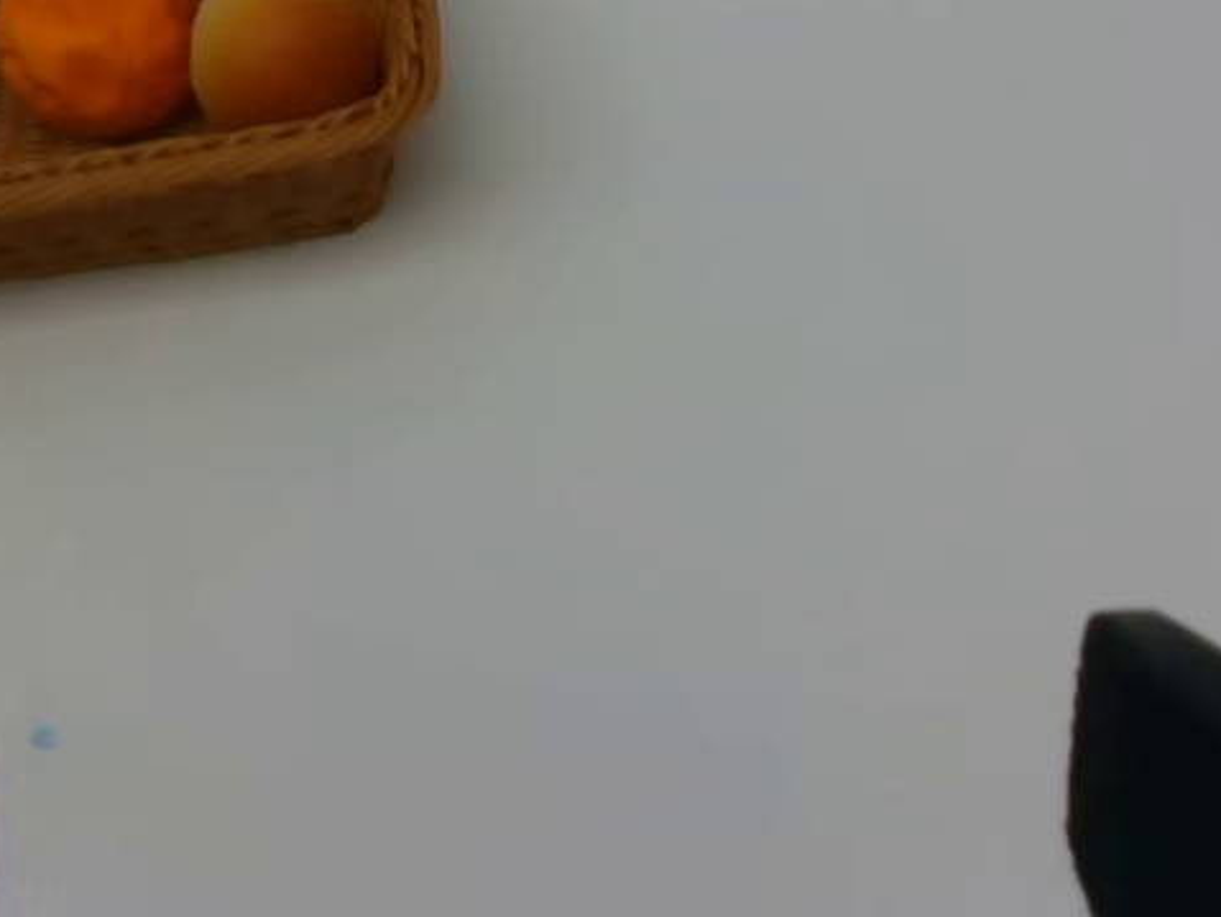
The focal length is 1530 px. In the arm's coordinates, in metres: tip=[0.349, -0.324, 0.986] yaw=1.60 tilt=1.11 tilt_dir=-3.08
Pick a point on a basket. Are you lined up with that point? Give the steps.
Basket: pixel (6, 200)
Spot straight below the gripper: below the image
Offset right in the image ≈ -0.168 m
Offset up in the image ≈ 0.294 m
Image right, in the arm's axes = (cos(yaw), sin(yaw)) = (cos(1.60), sin(1.60)) = (-0.029, 1.000)
Image up, in the arm's axes = (-sin(yaw), cos(yaw)) = (-1.000, -0.029)
Move = offset right × image right + offset up × image up = -0.168 × (-0.029, 1.000) + 0.294 × (-1.000, -0.029) = (-0.289, -0.177) m
Goal = tip + move = (0.349, -0.324) + (-0.289, -0.177) = (0.060, -0.501) m
Length of the move = √((-0.289)² + (-0.177)²) = 0.339 m
Lined up (within 0.02 m)? 0.339 ≥ 0.02, so no
